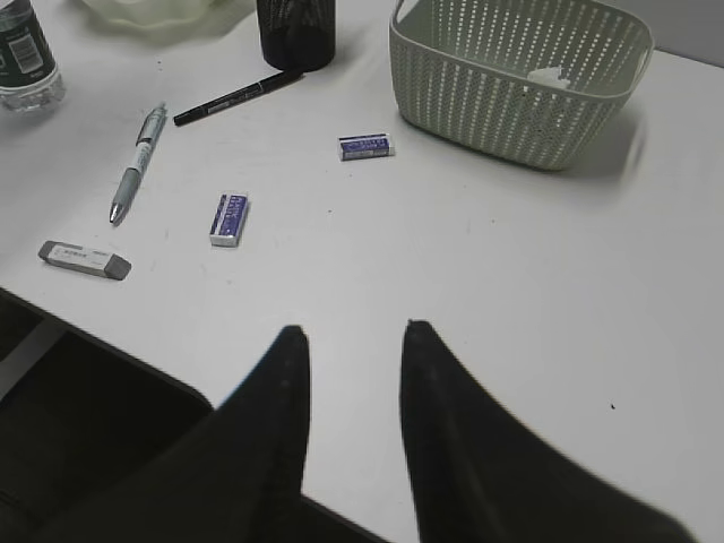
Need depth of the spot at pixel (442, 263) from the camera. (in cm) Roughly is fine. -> It's 41 centimetres away.
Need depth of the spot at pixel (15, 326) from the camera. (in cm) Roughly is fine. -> It's 107 centimetres away.
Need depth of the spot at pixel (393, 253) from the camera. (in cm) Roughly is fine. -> It's 42 centimetres away.
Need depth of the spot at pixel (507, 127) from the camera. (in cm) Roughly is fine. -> It's 45 centimetres away.
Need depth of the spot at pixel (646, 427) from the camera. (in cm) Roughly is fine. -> It's 34 centimetres away.
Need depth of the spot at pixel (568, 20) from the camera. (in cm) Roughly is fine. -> It's 51 centimetres away.
